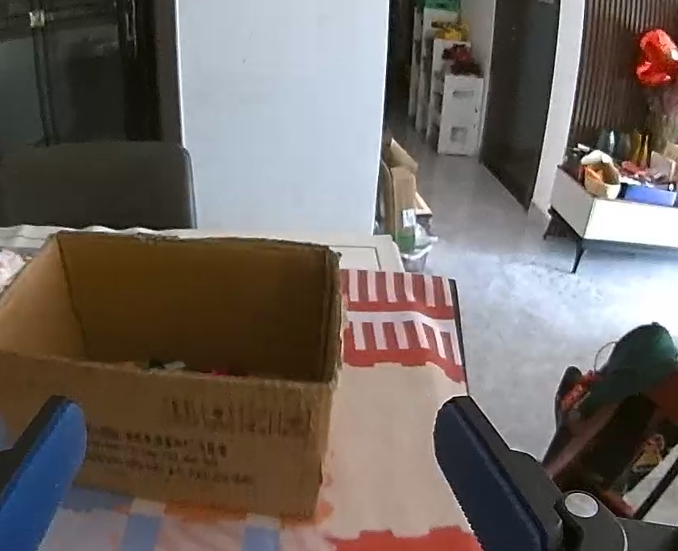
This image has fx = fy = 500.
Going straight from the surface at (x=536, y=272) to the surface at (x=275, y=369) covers 6 feet.
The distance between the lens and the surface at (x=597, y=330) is 6 feet.
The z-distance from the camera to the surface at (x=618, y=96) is 7 feet.
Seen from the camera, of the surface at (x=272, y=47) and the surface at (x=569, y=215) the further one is the surface at (x=569, y=215).
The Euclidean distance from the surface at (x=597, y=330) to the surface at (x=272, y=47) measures 5 feet.
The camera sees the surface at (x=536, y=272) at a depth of 7 feet.
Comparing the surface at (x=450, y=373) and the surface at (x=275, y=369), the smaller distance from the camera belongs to the surface at (x=275, y=369).
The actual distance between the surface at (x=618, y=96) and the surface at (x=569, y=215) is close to 2 feet.
